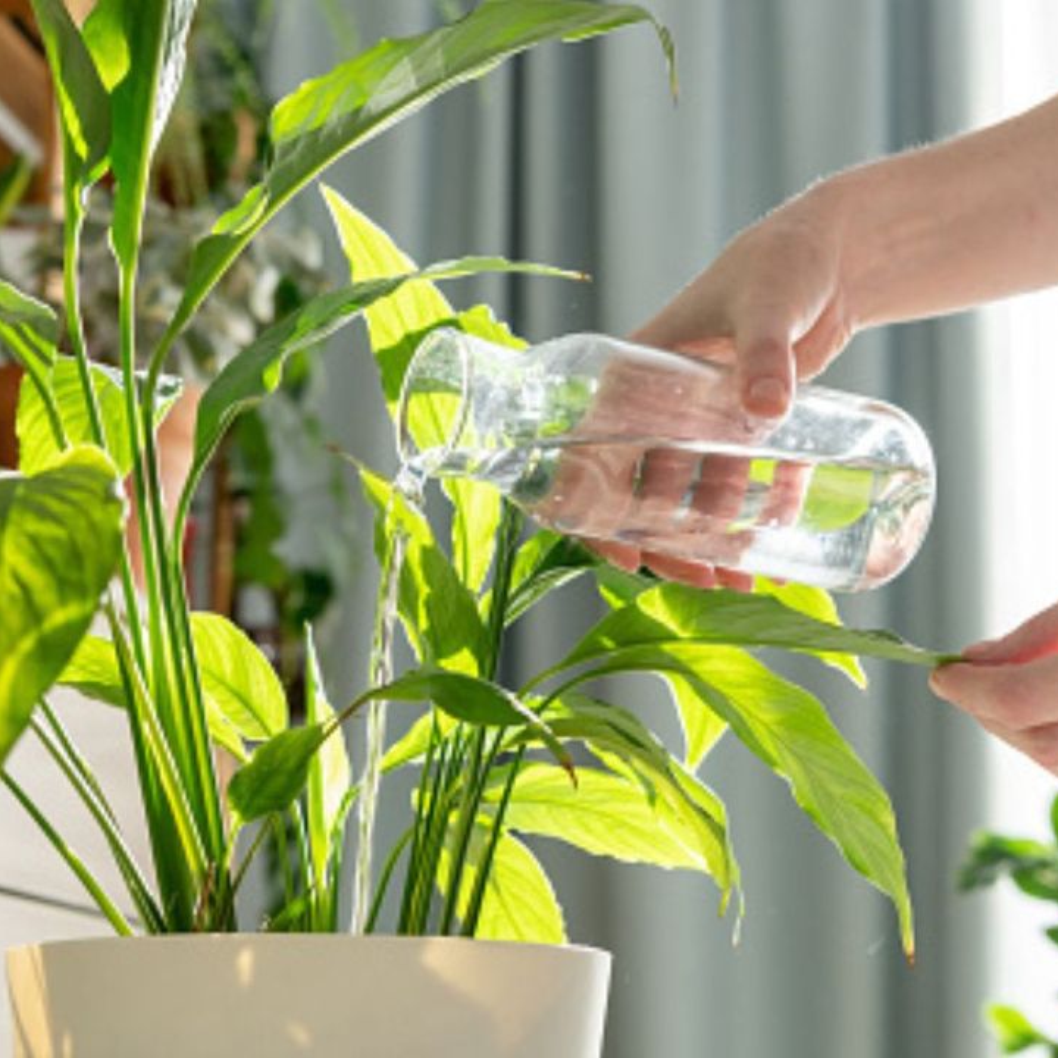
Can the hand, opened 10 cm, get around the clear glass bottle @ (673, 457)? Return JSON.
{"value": true}
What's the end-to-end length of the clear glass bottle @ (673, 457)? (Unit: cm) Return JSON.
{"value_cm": 19.6}
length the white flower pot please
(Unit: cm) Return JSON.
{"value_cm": 17.9}
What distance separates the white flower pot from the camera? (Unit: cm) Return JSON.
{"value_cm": 98.5}
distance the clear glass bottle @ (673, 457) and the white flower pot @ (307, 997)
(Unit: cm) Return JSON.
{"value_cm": 29.2}
